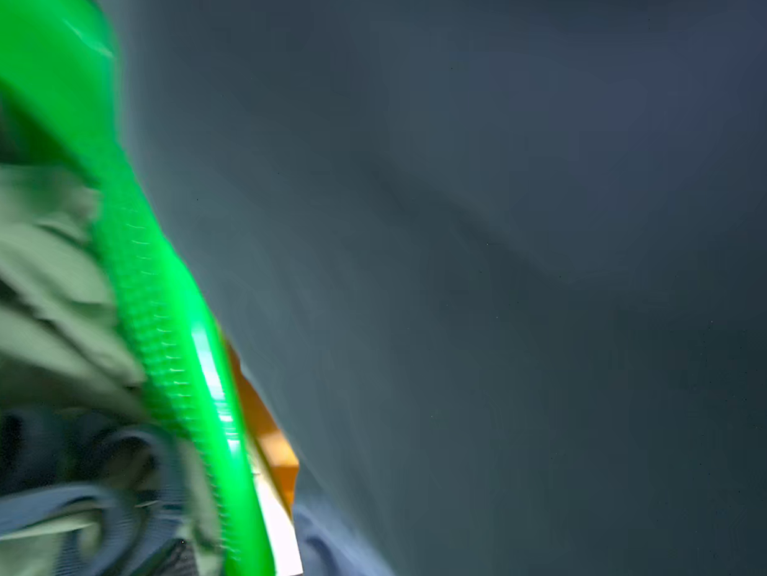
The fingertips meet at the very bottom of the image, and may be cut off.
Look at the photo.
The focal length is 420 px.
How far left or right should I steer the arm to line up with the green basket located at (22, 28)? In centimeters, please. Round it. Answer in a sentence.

Centering the tool tip on the green basket located at (22, 28) calls for a sideways translation of 15 cm to the left.

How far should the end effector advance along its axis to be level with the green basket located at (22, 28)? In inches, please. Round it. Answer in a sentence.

The green basket located at (22, 28) lies ahead of the gripper tips, along the gripper axis, by 5 in.

